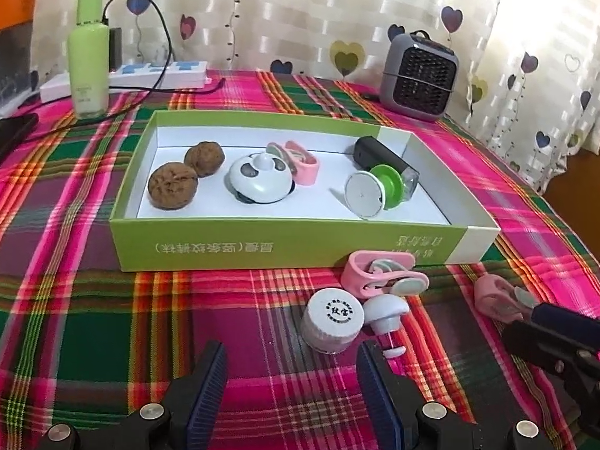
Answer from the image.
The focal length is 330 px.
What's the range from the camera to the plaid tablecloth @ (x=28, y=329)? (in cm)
12.3
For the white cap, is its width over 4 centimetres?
no
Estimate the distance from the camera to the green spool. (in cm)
20.4
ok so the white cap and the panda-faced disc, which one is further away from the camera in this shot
panda-faced disc
